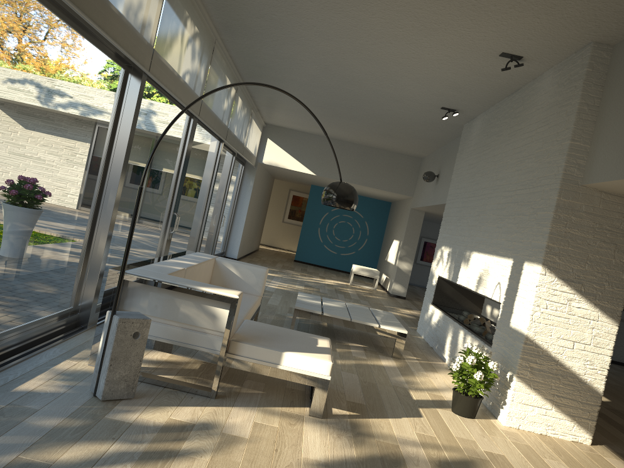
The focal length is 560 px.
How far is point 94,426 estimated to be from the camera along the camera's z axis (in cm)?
276

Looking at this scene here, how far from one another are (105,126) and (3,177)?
129cm

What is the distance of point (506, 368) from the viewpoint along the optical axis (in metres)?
4.56

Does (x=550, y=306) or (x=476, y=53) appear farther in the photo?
(x=476, y=53)

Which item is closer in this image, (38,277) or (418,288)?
(38,277)

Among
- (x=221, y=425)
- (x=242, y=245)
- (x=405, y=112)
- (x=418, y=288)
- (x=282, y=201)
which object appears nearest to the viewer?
(x=221, y=425)

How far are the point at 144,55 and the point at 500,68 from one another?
3.29 m

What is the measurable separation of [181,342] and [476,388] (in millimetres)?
2299

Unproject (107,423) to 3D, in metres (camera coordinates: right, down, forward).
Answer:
(-1.04, 0.96, 2.82)

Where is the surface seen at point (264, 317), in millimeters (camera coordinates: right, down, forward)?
(-559, 977, 6521)

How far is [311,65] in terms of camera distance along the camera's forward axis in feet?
21.9

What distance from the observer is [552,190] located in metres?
4.42

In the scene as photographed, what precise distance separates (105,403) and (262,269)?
2.65m

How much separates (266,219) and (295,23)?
14116 mm

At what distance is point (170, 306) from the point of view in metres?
3.58

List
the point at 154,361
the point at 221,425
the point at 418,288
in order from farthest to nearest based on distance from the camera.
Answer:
1. the point at 418,288
2. the point at 154,361
3. the point at 221,425

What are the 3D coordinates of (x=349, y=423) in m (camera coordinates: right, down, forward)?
(0.25, 1.23, 3.64)

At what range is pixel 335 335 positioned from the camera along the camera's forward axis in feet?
21.1

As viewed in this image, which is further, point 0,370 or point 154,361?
point 154,361

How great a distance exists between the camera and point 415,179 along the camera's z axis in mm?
12004

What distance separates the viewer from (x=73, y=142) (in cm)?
374

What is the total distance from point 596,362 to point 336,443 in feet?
7.69

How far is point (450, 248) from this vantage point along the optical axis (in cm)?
722
